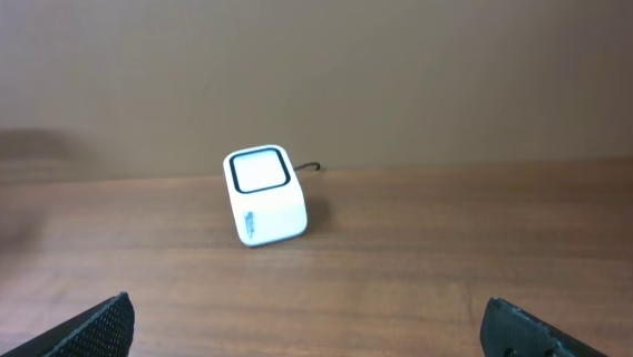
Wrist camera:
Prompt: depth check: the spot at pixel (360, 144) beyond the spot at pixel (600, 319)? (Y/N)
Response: Y

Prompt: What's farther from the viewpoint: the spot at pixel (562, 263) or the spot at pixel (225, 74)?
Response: The spot at pixel (225, 74)

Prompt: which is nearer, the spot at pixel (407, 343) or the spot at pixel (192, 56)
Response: The spot at pixel (407, 343)

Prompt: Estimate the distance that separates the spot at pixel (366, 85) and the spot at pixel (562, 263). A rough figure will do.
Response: 351 mm

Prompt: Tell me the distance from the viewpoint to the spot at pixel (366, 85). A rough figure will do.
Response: 569 mm

